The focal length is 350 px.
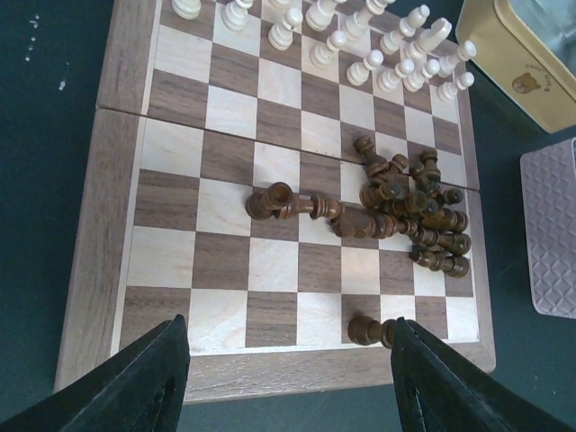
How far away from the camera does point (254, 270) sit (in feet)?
0.647

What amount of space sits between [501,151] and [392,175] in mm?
207

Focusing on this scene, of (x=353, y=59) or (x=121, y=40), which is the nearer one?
(x=121, y=40)

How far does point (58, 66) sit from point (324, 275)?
19.3cm

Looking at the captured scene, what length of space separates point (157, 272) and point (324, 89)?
162mm

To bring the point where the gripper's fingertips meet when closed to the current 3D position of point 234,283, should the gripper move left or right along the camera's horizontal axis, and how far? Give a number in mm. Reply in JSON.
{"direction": "left", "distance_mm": 30}

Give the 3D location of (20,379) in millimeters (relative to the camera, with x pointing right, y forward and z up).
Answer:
(-125, 162, -75)

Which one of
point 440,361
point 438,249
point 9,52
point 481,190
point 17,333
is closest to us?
point 440,361

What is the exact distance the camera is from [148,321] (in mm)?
169

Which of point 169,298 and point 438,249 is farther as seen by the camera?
point 438,249

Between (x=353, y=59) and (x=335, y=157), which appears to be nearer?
(x=335, y=157)

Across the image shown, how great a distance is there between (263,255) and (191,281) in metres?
0.042

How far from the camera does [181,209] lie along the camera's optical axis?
18.5 cm

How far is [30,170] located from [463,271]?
0.274 meters

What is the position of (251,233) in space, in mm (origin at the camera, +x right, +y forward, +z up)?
(-21, 200, -8)

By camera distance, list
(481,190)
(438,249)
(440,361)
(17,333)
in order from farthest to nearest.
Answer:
(481,190) → (438,249) → (17,333) → (440,361)

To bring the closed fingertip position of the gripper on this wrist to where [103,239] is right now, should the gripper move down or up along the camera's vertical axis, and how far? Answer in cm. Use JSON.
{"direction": "up", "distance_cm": 2.3}

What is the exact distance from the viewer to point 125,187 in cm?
17.5

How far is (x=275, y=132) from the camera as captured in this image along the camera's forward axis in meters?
0.220

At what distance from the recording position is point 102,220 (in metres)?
0.168

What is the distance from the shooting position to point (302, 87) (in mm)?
236

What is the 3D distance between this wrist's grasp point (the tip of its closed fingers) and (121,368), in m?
0.045

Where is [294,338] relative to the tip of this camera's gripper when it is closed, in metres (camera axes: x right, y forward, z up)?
(0.002, 0.105, -0.035)

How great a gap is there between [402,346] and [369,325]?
0.134 meters

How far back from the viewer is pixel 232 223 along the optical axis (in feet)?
0.644

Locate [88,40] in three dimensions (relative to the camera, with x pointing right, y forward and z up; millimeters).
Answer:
(-118, 204, 105)

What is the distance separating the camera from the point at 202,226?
18.9cm
